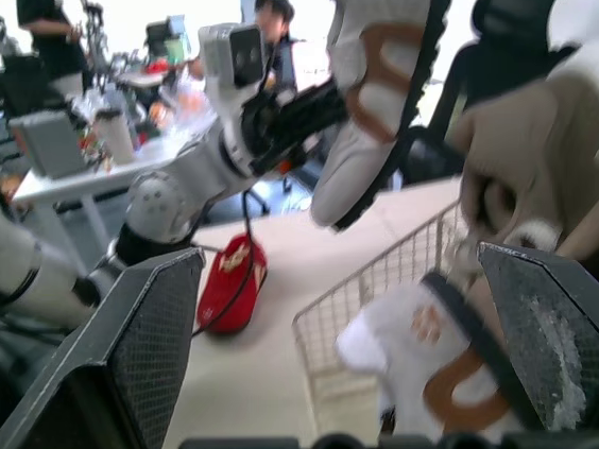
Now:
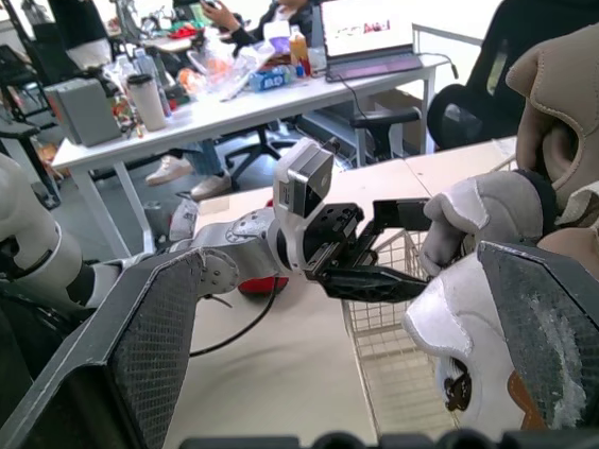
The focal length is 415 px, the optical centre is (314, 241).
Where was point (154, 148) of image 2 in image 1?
[122, 181]
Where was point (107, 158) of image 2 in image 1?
[73, 191]
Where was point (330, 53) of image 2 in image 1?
[298, 90]
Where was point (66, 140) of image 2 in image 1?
[30, 172]
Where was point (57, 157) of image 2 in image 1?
[21, 189]
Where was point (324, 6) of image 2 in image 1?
[294, 48]
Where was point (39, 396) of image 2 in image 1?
on the gripper
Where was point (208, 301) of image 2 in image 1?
hidden
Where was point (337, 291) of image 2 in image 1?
moved
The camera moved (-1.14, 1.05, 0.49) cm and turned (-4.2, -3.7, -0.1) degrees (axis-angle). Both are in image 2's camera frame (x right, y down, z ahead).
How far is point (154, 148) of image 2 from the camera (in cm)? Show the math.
Match in image 1: (122, 181)
Lens distortion: small
With the camera's turn undone = (122, 181) rotated by (4.2, 3.7, 0.1) degrees = (151, 151)
Shift in x = 151 - 154 = -3 px, too small to triangulate
Depth: about 126.9 cm
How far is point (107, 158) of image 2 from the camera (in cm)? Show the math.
Match in image 1: (73, 191)
Lens distortion: small
With the camera's turn undone = (73, 191) rotated by (4.2, 3.7, 0.1) degrees = (105, 162)
Shift in y = 162 - 158 = 4 px, too small to triangulate
Depth: about 122.9 cm
